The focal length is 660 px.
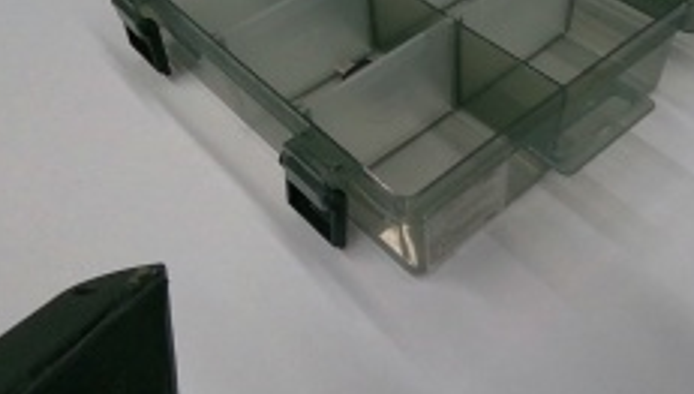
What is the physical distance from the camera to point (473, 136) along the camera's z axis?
237 mm

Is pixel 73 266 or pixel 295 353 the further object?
pixel 73 266

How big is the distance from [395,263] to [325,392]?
0.155ft

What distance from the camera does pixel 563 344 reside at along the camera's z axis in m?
0.182

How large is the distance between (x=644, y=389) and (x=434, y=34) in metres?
0.128

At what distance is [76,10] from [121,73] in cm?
5.9

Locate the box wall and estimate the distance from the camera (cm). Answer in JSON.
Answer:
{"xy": [473, 200], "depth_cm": 18.8}

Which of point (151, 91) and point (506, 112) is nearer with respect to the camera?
point (506, 112)

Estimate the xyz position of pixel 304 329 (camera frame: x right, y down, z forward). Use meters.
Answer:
(-0.012, 0.040, 0.198)

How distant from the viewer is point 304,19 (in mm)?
244

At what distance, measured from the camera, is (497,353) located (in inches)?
7.21

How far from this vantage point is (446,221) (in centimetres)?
18.5

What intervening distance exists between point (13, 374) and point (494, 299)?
151 mm

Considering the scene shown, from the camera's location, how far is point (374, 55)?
273mm

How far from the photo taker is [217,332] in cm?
20.3

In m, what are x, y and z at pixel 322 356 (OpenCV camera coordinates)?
(-0.007, 0.047, 0.191)

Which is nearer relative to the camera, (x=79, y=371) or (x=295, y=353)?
(x=79, y=371)

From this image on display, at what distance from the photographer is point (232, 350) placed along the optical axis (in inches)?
7.79
